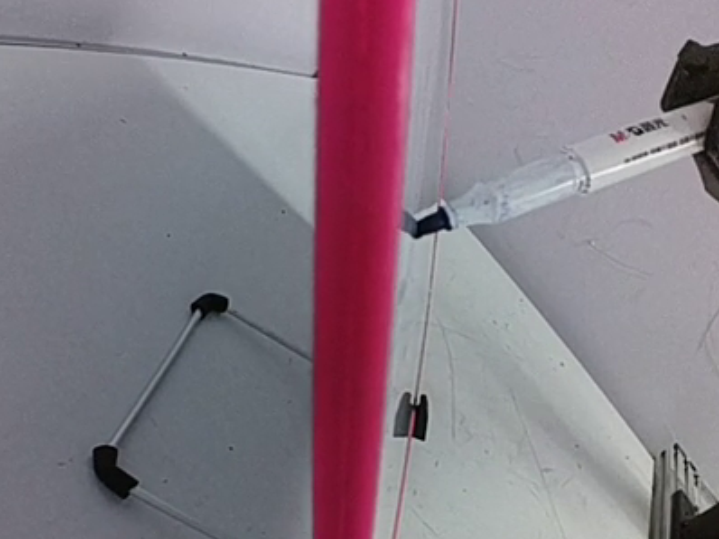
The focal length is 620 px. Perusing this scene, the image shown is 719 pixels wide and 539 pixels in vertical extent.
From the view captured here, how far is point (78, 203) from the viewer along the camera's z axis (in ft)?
1.186

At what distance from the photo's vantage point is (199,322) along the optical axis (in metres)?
0.365

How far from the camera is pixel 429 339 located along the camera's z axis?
1.790 feet

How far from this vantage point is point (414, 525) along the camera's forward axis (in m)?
0.364

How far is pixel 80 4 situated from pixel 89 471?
0.433 m

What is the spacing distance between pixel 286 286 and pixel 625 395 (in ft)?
1.866

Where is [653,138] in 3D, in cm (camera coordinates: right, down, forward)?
(6.0, -2.8, 11.5)

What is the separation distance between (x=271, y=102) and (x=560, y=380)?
470mm

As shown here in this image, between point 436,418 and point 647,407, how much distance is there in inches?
18.60

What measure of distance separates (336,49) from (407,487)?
0.381m

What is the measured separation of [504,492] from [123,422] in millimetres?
310

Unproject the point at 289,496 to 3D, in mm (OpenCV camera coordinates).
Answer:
(-38, 123, 316)

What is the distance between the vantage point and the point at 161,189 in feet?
1.419

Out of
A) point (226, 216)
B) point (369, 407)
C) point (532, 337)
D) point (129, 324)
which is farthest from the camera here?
point (532, 337)

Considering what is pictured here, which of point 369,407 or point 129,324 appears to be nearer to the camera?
point 369,407

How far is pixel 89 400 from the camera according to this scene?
27.4cm

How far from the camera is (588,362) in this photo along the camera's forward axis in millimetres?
814

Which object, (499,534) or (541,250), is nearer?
(499,534)

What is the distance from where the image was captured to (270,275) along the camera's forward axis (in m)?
0.451

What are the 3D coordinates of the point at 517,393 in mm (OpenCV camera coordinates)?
(160, 123, 598)

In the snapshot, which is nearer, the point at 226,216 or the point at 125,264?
the point at 125,264

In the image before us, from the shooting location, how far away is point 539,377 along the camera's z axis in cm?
66.4

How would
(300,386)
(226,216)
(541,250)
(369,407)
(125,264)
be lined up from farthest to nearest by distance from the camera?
(541,250) > (226,216) > (300,386) > (125,264) > (369,407)
